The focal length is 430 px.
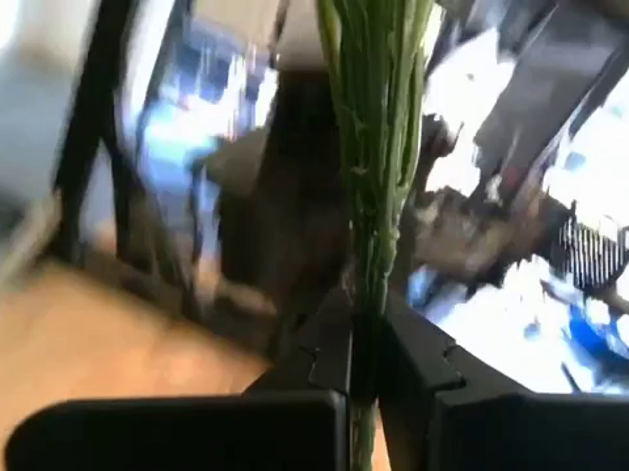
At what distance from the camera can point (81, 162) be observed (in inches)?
20.89

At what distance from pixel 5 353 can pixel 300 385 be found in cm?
53.5

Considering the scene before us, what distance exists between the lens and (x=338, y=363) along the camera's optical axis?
0.069 meters

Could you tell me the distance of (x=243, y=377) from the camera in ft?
1.949

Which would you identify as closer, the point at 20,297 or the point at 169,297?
the point at 20,297

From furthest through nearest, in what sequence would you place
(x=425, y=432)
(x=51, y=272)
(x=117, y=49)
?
(x=51, y=272), (x=117, y=49), (x=425, y=432)

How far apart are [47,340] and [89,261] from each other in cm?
14.1

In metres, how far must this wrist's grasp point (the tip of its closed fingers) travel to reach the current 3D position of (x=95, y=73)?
0.484

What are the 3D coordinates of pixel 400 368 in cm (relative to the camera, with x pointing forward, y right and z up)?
(7.4, 1.5, -2.3)

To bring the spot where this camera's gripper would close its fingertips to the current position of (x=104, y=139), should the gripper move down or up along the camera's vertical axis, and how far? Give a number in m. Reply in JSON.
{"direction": "up", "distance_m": 0.134}

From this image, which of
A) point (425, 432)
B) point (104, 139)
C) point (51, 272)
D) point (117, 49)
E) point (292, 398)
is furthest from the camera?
point (51, 272)

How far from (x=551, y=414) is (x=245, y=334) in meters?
0.637

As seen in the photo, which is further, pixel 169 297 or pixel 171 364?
pixel 169 297

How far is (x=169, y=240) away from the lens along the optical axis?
0.613m

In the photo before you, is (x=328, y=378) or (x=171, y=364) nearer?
(x=328, y=378)

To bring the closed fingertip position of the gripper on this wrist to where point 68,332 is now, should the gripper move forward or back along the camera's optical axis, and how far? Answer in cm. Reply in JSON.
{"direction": "forward", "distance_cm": 41.7}

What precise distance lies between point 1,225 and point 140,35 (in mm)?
340

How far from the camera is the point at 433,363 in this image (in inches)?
2.69

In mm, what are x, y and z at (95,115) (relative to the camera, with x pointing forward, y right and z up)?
(499, -252, 138)

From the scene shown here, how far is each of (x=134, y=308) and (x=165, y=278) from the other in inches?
2.40

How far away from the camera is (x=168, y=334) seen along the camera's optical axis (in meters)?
0.594

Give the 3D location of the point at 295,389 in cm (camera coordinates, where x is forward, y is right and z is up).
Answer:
(6.0, -0.3, -2.2)

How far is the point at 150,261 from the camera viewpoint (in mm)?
628

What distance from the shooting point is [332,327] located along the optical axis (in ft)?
0.272

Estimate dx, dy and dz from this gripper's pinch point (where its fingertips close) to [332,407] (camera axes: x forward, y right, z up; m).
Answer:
(-0.073, -0.012, 0.004)

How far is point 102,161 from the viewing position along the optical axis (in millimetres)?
535

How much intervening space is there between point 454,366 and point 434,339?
0.010 m
